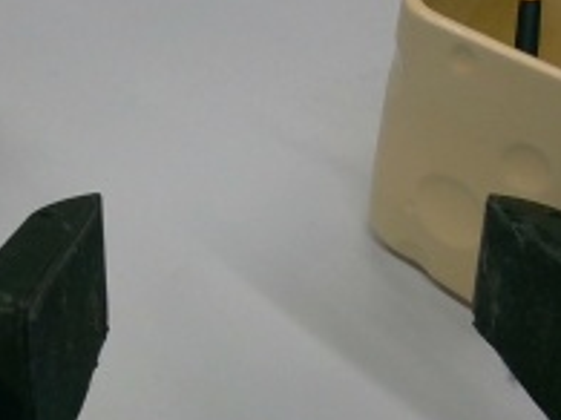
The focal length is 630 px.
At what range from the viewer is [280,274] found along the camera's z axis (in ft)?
0.841

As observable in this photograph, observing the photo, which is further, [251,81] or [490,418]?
[251,81]

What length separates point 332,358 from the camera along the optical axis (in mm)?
231

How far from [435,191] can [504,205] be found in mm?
125

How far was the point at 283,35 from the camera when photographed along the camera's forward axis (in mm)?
381

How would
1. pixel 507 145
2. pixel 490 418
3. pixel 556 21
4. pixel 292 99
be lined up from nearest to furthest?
pixel 507 145
pixel 490 418
pixel 556 21
pixel 292 99

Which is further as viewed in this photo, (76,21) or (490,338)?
(76,21)

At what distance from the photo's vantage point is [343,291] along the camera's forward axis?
25.1cm

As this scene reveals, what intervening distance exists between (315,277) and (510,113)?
10.6 centimetres

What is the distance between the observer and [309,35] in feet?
1.252

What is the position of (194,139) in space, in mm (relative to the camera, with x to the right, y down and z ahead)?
(-44, -36, 313)

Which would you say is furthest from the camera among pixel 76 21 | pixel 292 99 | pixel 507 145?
pixel 76 21

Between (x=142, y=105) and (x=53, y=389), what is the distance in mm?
275

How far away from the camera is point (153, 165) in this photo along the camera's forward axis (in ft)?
0.981

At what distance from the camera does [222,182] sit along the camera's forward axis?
29.2 cm

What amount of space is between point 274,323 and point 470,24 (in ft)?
0.442

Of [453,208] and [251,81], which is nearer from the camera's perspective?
[453,208]

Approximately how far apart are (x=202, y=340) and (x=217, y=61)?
7.29 inches

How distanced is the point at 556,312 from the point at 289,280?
177 mm

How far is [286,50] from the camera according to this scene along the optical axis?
37.1 cm

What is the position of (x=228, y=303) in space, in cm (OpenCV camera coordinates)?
(-2.1, 3.7, 24.6)

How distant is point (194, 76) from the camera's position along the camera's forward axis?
351 mm

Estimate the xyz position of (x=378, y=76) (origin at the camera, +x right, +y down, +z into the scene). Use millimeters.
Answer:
(54, -75, 354)
